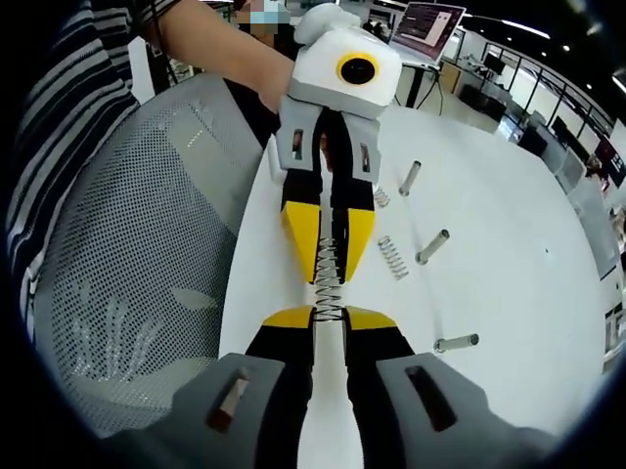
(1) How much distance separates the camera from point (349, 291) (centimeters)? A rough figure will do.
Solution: The distance between the lens and point (349, 291) is 20 cm.
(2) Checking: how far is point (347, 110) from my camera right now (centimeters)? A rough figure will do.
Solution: The depth of point (347, 110) is 14 cm.
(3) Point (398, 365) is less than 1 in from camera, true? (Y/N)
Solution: N
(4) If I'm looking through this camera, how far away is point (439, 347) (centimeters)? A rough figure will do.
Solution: In camera coordinates, point (439, 347) has a depth of 16 cm.
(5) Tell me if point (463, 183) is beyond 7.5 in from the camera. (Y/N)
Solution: Y
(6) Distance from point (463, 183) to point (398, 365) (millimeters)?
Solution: A straight line from point (398, 365) to point (463, 183) would be 415 mm long.
